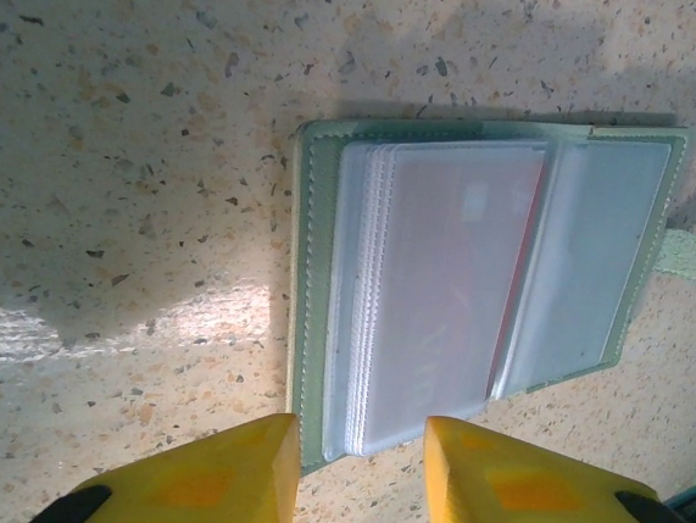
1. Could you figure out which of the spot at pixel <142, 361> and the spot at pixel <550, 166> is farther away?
The spot at pixel <550, 166>
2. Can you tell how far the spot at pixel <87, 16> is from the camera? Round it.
Around 9 cm
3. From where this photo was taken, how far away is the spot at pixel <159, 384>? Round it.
Around 12 cm
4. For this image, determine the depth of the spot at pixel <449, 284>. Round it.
Around 14 cm
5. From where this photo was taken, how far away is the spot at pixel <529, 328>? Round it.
Around 17 cm
